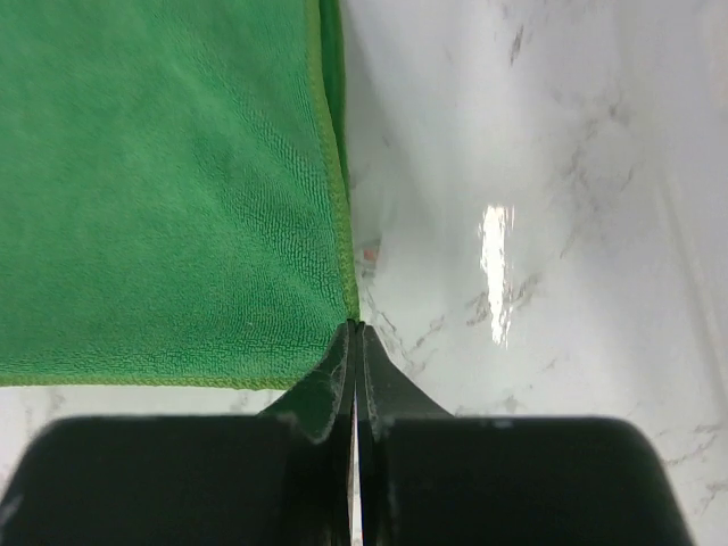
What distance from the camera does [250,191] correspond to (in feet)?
0.616

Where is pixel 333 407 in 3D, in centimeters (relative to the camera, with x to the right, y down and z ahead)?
(-0.5, 2.5, 8.1)

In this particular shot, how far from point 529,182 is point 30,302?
243 mm

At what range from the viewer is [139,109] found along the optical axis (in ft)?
0.666

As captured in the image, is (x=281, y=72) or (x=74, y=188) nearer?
(x=281, y=72)

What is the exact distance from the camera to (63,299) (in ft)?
0.704

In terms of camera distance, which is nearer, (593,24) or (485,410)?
(593,24)

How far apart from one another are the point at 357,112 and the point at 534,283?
11.0cm

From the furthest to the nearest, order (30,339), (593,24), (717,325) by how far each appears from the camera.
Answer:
1. (30,339)
2. (717,325)
3. (593,24)

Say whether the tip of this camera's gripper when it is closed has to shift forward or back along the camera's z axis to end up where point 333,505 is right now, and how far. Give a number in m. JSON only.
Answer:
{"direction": "back", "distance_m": 0.088}

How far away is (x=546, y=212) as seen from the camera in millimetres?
191

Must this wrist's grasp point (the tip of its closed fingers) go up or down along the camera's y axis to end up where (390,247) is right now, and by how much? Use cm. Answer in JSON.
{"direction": "up", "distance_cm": 3.3}

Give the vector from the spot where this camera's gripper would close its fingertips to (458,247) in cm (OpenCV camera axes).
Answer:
(4.6, -3.3, 5.3)

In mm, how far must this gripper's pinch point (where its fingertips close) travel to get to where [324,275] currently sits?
35

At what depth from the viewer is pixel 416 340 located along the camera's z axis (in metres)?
0.218

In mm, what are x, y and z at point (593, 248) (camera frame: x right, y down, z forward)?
(100, -11, 192)

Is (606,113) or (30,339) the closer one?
(606,113)

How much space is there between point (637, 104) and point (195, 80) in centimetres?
18.3

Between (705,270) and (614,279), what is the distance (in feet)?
0.116

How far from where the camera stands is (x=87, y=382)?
208 mm

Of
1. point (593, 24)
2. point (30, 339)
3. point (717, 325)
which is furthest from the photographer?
point (30, 339)

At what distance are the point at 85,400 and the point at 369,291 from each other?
19.0cm

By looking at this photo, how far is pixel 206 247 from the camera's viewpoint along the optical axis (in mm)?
198

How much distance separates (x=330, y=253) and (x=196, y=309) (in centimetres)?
7.0

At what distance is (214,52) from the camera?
0.615ft

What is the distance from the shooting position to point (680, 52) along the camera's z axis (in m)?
0.167

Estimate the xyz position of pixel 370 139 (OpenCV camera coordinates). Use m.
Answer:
(0.004, -0.059, 0.195)
